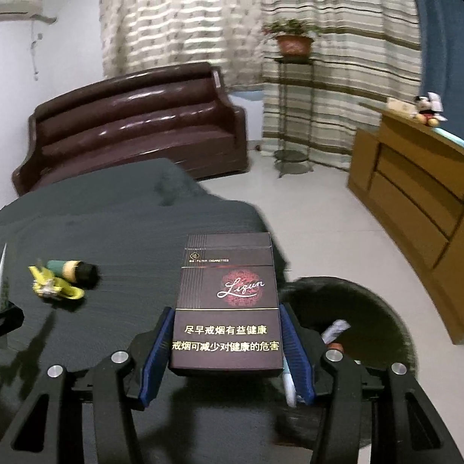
**Question:** What width must the gripper clear to close on the dark cigarette pack (centimetres)? Roughly is fine. Number only.
**Answer:** 5

**Question:** Measure how far the dark cigarette pack near column 227, row 331 and the plant stand near column 284, row 156 are from each other. [centimetres] Roughly is fine. Number only.
**Answer:** 182

